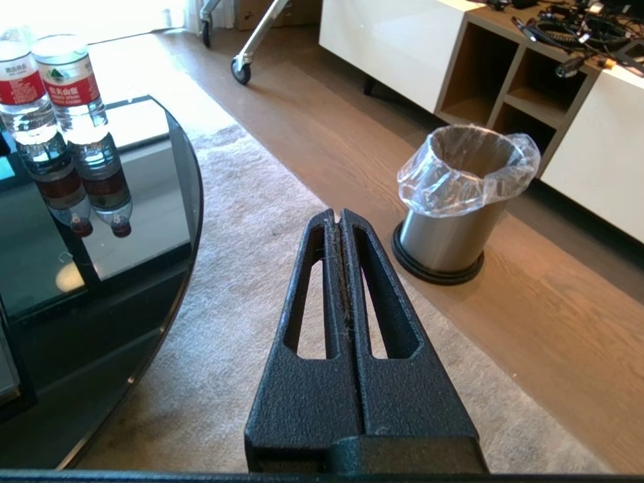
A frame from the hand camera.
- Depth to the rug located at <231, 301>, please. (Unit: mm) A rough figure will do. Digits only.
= 969
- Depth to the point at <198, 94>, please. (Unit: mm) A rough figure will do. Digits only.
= 1585
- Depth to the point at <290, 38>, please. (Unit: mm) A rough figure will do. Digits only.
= 2007
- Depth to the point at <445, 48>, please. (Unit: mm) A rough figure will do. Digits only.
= 1288
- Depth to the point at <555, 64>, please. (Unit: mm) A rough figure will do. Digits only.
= 1197
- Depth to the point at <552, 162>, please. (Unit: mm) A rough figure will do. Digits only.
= 1157
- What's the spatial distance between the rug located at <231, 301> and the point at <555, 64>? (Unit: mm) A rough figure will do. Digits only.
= 1045
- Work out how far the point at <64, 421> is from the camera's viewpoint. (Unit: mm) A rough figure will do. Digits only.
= 340
